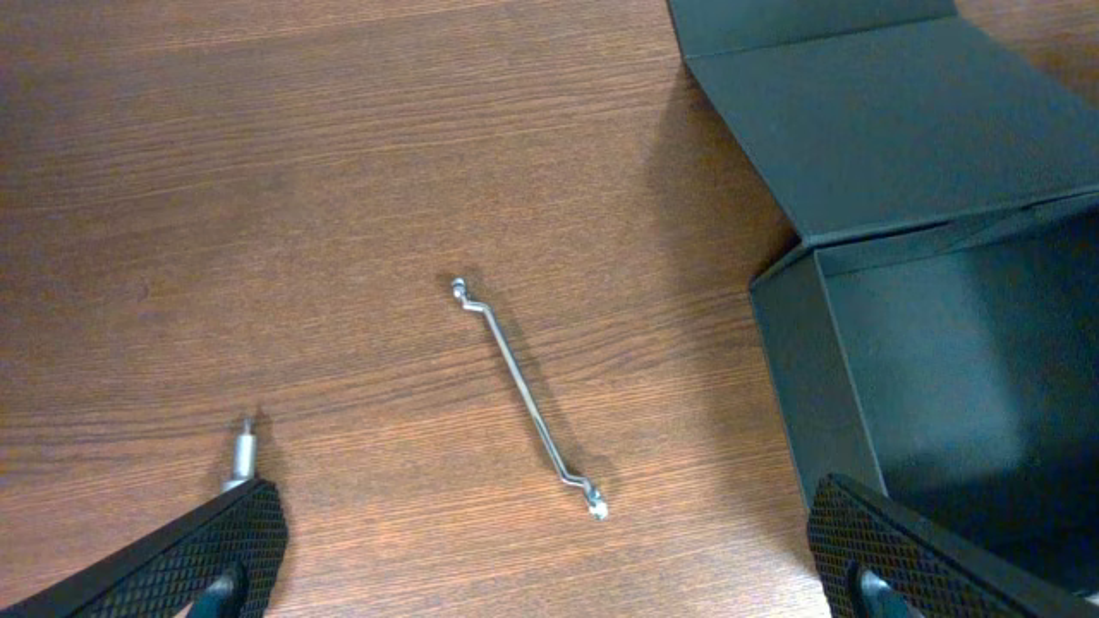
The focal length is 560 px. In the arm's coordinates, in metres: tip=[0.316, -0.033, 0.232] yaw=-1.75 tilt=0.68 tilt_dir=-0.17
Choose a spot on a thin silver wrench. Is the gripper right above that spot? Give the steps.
Thin silver wrench: pixel (577, 481)
Spot straight below the gripper: (550, 459)
Gap right in the picture ~ 0.015 m
Gap up in the picture ~ -0.012 m
Picture right, in the arm's axes = (cos(yaw), sin(yaw)) = (cos(-1.75), sin(-1.75)) = (-0.178, -0.984)
Picture up, in the arm's axes = (-sin(yaw), cos(yaw)) = (0.984, -0.178)
Move = gap right * picture right + gap up * picture up = 0.015 * (-0.178, -0.984) + (-0.012) * (0.984, -0.178) = (-0.014, -0.013) m
New position = tip + move = (0.316, -0.033) + (-0.014, -0.013) = (0.302, -0.046) m
Distance to move = sqrt((-0.014)**2 + (-0.013)**2) = 0.019 m
Lined up (within 0.02 m)? 0.019 < 0.02, so yes
